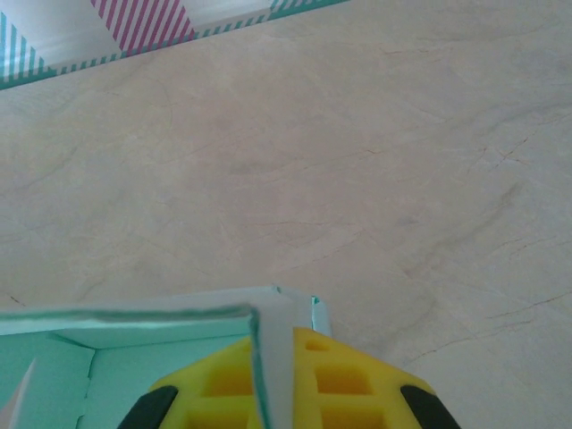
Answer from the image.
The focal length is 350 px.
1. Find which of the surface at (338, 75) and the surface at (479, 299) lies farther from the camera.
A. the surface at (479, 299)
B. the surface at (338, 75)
B. the surface at (338, 75)
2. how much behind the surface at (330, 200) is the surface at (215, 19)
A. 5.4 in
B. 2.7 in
A. 5.4 in
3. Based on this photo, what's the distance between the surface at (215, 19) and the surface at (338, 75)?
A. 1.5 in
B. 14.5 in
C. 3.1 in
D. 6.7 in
D. 6.7 in
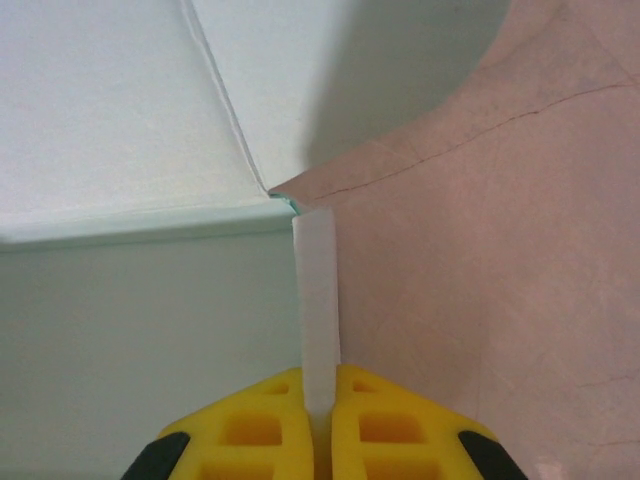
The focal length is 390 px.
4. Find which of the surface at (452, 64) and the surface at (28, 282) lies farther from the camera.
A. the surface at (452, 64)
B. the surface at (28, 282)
B. the surface at (28, 282)
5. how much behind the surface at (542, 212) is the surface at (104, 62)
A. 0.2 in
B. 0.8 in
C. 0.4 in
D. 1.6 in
B. 0.8 in
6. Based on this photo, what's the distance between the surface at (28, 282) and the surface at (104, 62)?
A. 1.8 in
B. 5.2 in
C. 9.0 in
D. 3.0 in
D. 3.0 in
